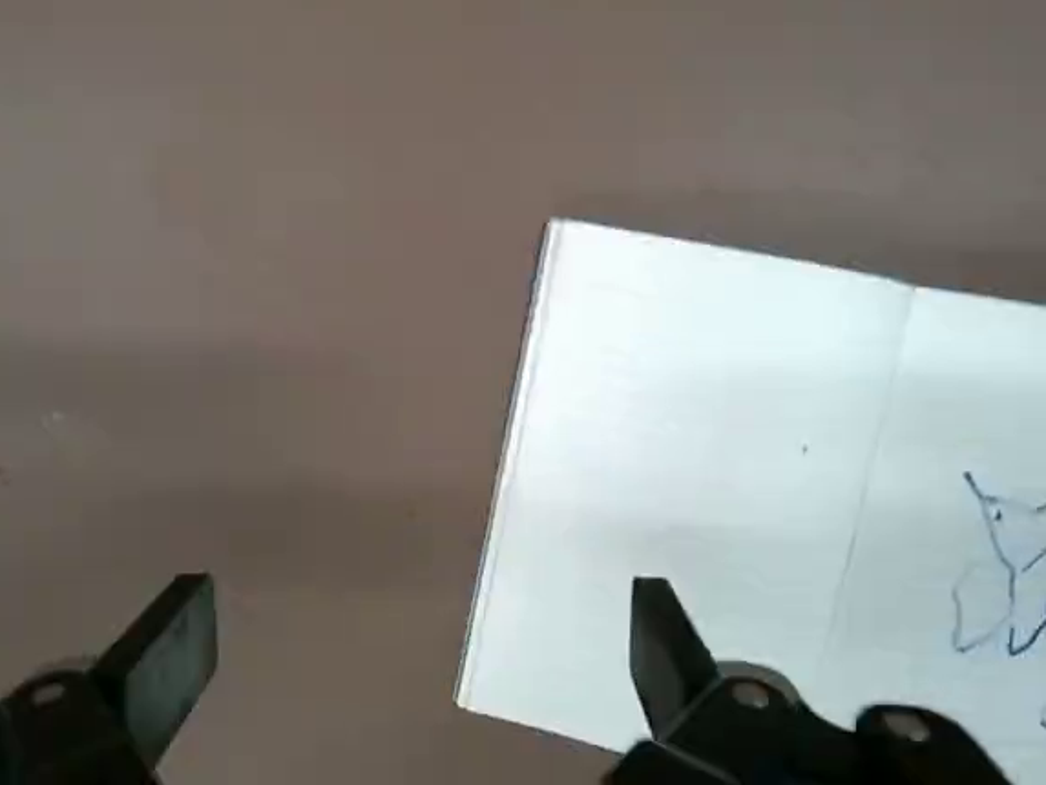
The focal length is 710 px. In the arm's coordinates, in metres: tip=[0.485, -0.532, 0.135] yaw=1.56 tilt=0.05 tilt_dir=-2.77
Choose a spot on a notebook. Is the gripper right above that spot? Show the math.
Notebook: pixel (804, 442)
Going straight down, the gripper lands at: (457, 449)
Gap right in the image ≈ 0.141 m
Gap up in the image ≈ 0.006 m
Image right, in the arm's axes = (cos(yaw), sin(yaw)) = (cos(1.56), sin(1.56)) = (0.011, 1.000)
Image up, in the arm's axes = (-sin(yaw), cos(yaw)) = (-1.000, 0.011)
Move = gap right × image right + gap up × image up = 0.141 × (0.011, 1.000) + 0.006 × (-1.000, 0.011) = (-0.004, 0.141) m
Target = tip + move = (0.485, -0.532) + (-0.004, 0.141) = (0.481, -0.391) m
Length of the move = √((-0.004)² + 0.141²) = 0.141 m
Lined up (within 0.02 m)? 0.141 ≥ 0.02, so no
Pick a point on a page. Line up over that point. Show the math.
Page: pixel (703, 391)
Going straight down, the gripper lands at: (457, 449)
Gap right in the image ≈ 0.101 m
Gap up in the image ≈ 0.026 m
Image right, in the arm's axes = (cos(yaw), sin(yaw)) = (cos(1.56), sin(1.56)) = (0.011, 1.000)
Image up, in the arm's axes = (-sin(yaw), cos(yaw)) = (-1.000, 0.011)
Move = gap right × image right + gap up × image up = 0.101 × (0.011, 1.000) + 0.026 × (-1.000, 0.011) = (-0.025, 0.101) m
Target = tip + move = (0.485, -0.532) + (-0.025, 0.101) = (0.460, -0.431) m
Length of the move = √((-0.025)² + 0.101²) = 0.104 m
Lined up to begin with (within 0.02 m)? 0.104 ≥ 0.02, so no
